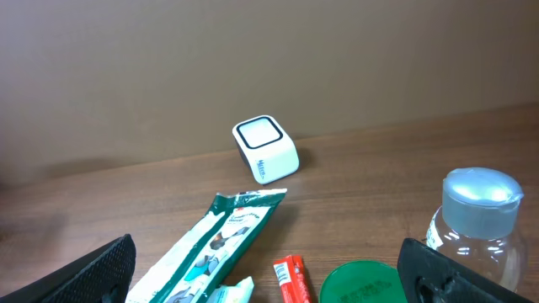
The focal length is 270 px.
The sideways correction needed to align the end effector with the long red packet is 2.4 cm right.
The sideways correction needed to align the end effector with the package seen at x=182, y=279 is 9.5 cm left.
The fingertips would draw even with the long red packet after a forward move of 14.9 cm.
For the arm to point straight at the long red packet, its up/down shift in the gripper's own frame is 17.2 cm down.
